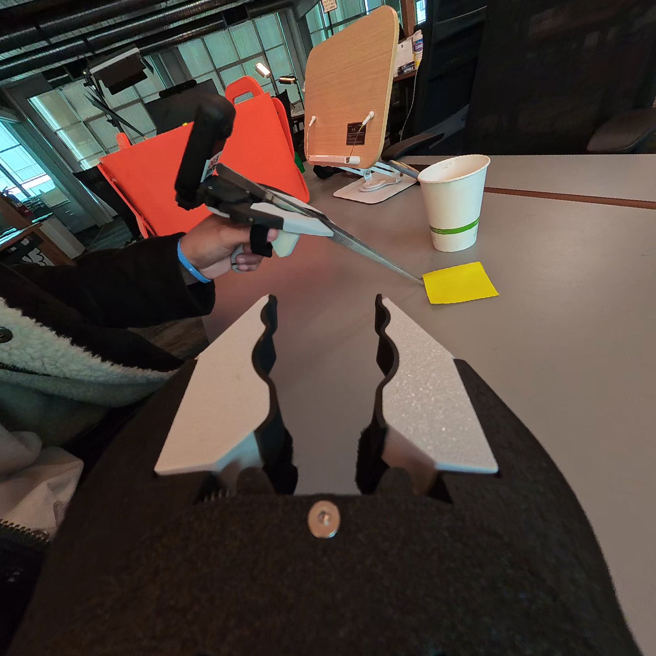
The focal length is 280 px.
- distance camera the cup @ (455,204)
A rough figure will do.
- 15 inches
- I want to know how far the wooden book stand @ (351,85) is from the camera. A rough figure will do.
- 22 inches
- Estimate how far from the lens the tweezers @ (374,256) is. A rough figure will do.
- 15 inches
